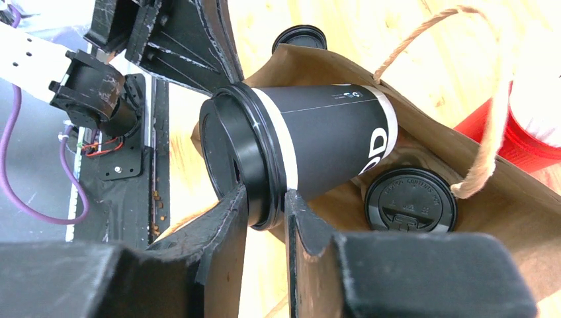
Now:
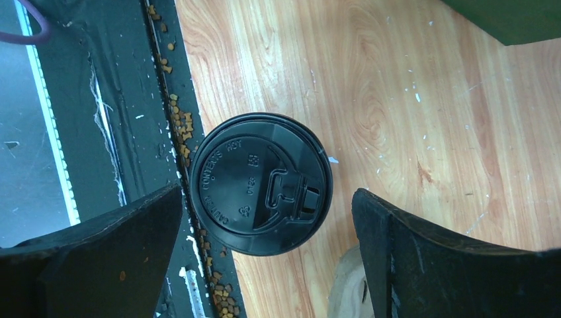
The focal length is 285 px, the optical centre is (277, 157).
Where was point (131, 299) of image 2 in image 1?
on the gripper
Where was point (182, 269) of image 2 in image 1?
out of view
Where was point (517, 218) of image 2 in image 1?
out of view
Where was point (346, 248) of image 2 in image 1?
out of view
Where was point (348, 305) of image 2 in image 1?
out of view
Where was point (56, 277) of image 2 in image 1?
on the gripper
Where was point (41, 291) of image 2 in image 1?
on the gripper
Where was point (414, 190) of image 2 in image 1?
out of view
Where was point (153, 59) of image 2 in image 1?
[148, 227]
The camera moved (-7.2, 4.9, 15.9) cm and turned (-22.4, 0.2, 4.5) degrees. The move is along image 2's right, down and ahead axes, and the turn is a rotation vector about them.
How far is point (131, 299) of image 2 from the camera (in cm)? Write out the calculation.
In image 1: it moves with the camera, so can't triangulate
Depth ≈ 9.8 cm
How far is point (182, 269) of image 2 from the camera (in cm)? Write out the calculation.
In image 1: out of view, so can't triangulate
Depth ≈ 29.6 cm
